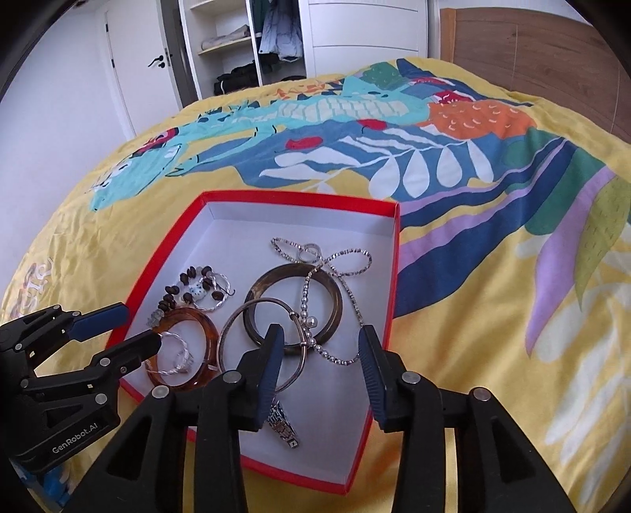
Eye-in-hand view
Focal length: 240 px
the point at 392,468 range from camera = 10 centimeters
the point at 117,253 camera distance = 25 centimeters
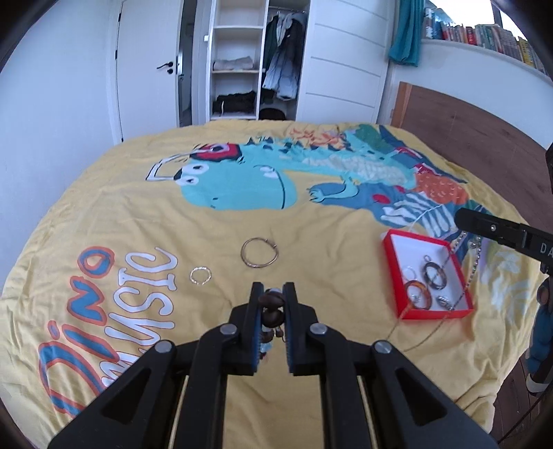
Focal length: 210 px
the point at 316,112 range from camera = 141 centimeters
the point at 452,287 camera distance = 35 centimeters
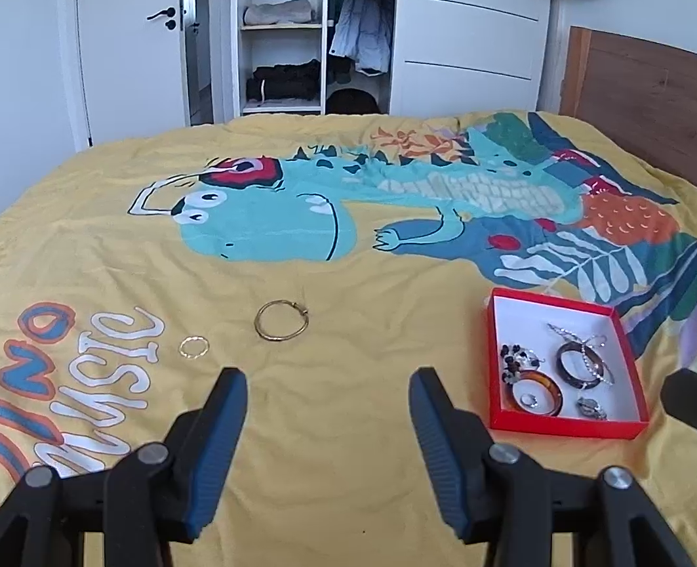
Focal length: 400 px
the point at 126,415 range from camera = 37 centimeters
the point at 533,12 camera distance = 138 centimeters
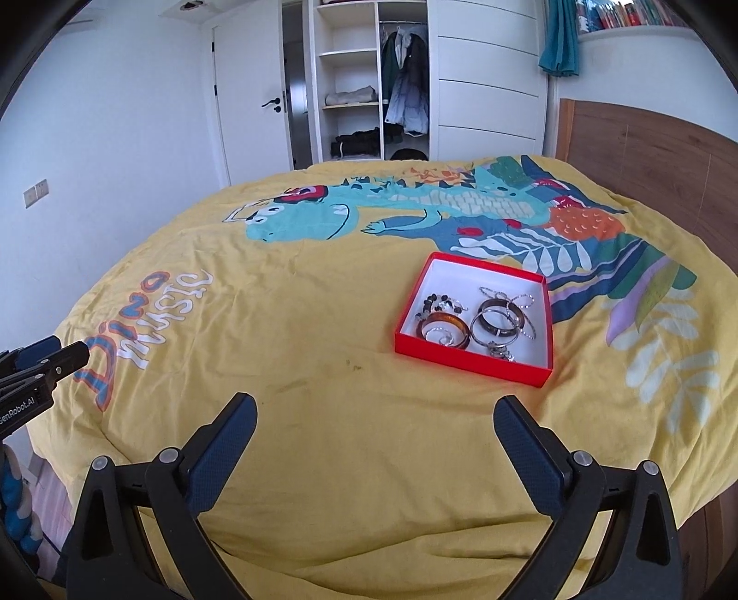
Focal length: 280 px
the point at 229,396 range from camera = 31 centimeters
the point at 548,357 camera distance = 31 centimeters
